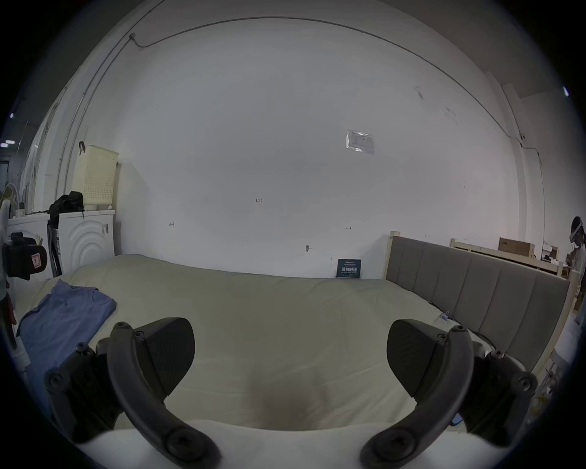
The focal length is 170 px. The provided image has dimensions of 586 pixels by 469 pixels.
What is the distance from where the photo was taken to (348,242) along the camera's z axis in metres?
1.144

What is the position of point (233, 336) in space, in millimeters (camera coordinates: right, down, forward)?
(-178, 305, 446)

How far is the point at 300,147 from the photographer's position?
1.053 metres

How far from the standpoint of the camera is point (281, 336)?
0.477 m

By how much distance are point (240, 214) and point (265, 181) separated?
26.6 cm

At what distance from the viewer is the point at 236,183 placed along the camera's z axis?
105.0 centimetres

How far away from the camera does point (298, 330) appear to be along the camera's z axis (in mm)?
513

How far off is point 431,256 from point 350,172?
73.4 centimetres

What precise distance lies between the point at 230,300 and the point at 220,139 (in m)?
1.011

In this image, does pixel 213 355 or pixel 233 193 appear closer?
pixel 213 355

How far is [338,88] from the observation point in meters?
1.007

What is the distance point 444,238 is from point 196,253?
2077mm

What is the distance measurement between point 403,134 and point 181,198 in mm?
1778

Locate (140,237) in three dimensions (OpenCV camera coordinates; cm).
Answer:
(-121.1, 1.9, 102.7)

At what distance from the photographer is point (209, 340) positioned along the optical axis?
404 mm

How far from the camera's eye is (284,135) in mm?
1035

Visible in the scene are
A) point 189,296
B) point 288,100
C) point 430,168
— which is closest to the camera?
point 189,296

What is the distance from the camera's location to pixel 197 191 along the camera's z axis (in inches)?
40.72

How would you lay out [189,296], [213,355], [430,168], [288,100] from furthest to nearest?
[430,168]
[288,100]
[189,296]
[213,355]

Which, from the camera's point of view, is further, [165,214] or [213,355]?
[165,214]

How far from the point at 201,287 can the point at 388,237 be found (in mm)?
1243

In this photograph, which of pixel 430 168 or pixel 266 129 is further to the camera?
pixel 430 168

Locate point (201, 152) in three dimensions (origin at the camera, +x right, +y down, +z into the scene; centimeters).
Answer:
(-63.1, -56.8, 100.3)
